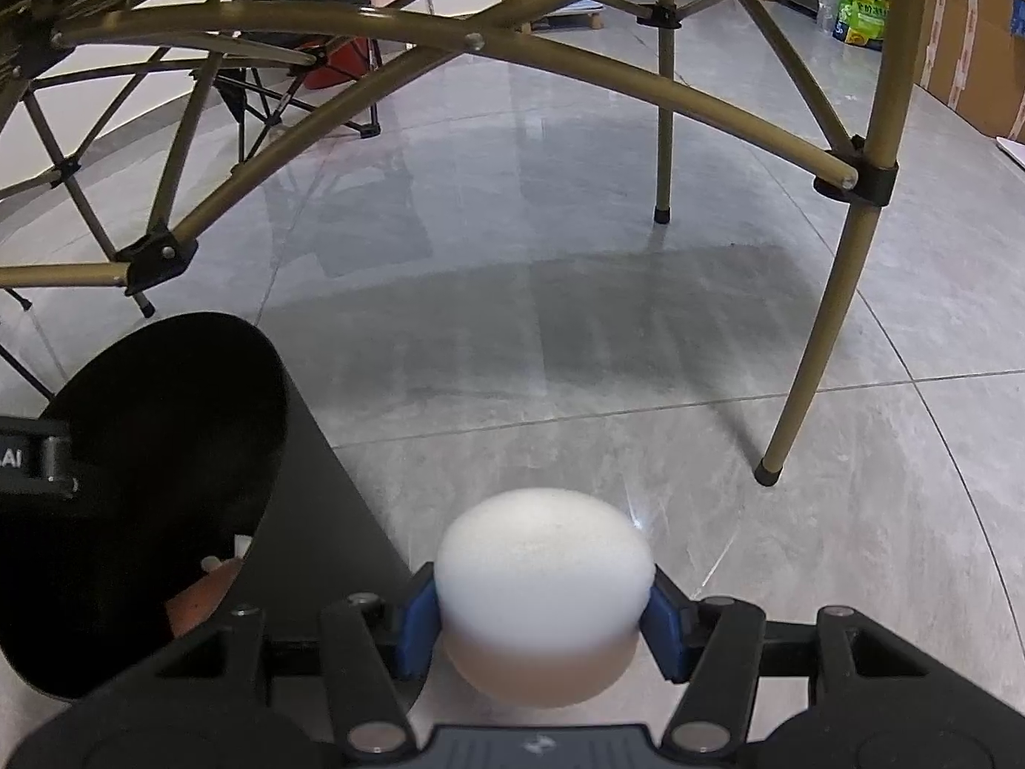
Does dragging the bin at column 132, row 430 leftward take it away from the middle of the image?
Yes.

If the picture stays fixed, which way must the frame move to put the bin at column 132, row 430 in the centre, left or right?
Left.

